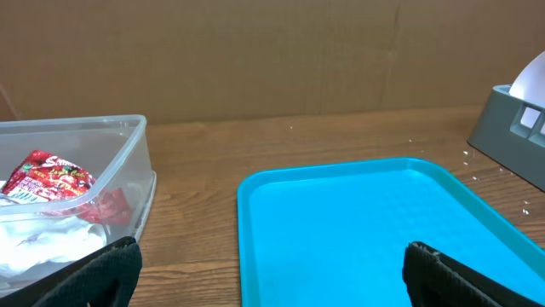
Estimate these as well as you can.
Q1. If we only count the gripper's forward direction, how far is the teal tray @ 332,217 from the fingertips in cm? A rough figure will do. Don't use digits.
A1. twenty centimetres

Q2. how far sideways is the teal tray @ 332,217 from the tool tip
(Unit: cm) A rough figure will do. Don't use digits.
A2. right seven centimetres

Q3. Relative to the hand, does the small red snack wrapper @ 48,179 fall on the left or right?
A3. left

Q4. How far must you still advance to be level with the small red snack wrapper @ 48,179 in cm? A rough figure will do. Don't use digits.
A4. nineteen centimetres

